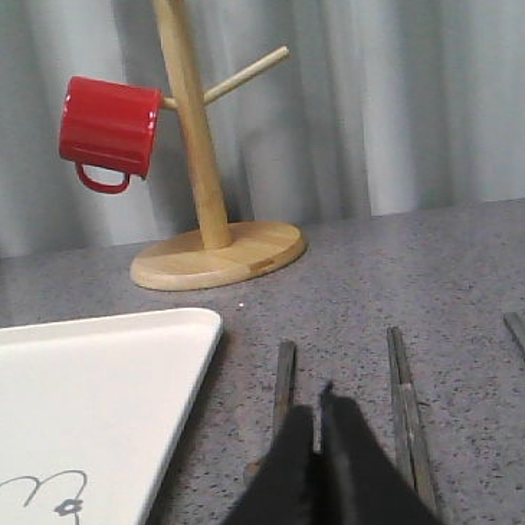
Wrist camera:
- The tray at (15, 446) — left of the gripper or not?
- yes
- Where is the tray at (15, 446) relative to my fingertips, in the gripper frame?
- 15.1 cm left; 14.1 cm down; 20.2 cm forward
